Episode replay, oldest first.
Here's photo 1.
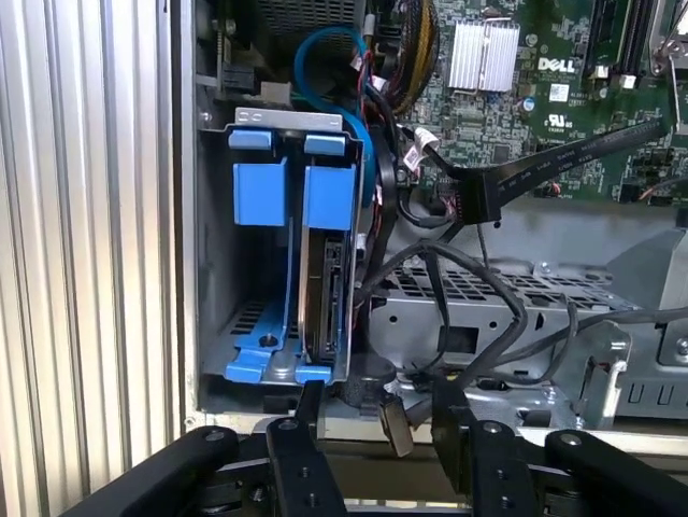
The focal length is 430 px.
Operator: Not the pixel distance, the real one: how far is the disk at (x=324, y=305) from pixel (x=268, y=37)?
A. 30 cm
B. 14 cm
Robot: B
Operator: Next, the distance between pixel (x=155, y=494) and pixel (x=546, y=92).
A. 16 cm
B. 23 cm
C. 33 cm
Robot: C
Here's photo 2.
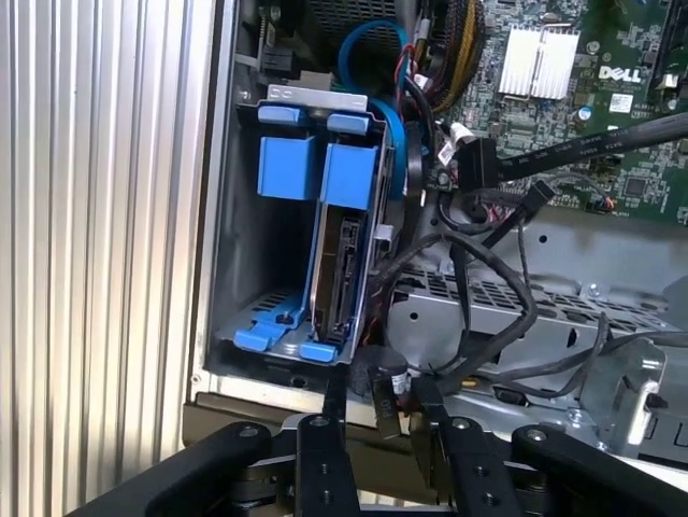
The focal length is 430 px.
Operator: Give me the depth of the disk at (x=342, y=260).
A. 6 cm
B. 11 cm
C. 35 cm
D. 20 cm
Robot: D
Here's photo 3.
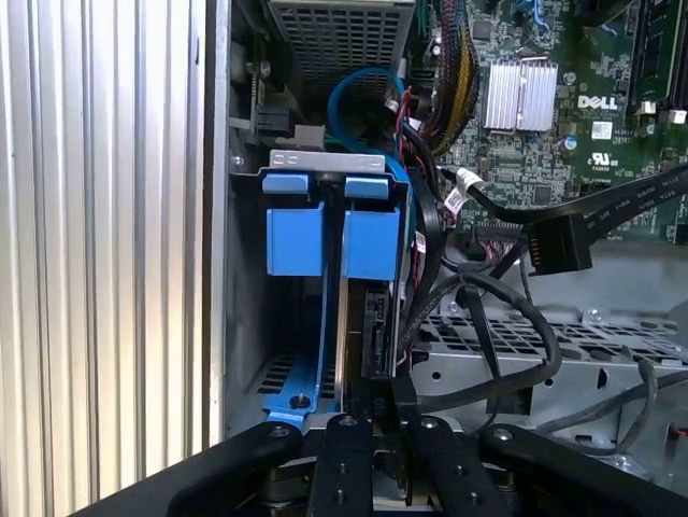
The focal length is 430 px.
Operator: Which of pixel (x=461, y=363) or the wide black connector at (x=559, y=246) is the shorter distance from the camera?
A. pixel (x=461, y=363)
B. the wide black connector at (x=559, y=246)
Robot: B
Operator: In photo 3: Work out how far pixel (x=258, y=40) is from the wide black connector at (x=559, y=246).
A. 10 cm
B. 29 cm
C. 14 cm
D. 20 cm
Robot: C
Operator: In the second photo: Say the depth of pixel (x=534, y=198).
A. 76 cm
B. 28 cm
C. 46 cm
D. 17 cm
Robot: B
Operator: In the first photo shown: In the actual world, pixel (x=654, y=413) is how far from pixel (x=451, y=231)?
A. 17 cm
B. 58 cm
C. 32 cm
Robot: A
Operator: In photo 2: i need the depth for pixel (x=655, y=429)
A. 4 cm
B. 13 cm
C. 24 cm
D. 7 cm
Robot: C
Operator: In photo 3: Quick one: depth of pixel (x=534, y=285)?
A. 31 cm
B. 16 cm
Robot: A
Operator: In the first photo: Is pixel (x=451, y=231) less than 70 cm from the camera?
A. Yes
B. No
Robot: A
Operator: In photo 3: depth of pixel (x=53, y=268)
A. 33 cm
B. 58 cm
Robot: A
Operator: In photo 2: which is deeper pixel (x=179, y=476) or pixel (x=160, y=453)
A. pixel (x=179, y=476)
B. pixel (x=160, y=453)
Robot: B
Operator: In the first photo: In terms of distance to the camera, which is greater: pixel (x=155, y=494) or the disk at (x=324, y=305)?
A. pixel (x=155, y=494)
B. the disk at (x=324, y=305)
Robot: B
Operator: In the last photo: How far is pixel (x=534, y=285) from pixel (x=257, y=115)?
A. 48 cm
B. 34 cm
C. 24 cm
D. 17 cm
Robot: C
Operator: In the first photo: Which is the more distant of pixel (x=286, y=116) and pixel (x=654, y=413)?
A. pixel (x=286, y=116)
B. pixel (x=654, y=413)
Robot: B
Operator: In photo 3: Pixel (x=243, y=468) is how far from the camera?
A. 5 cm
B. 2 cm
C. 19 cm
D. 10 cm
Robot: D
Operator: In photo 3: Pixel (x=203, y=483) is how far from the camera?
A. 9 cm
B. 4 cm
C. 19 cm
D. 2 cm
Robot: A
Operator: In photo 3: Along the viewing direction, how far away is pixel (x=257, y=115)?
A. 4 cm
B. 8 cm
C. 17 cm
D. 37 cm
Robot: C
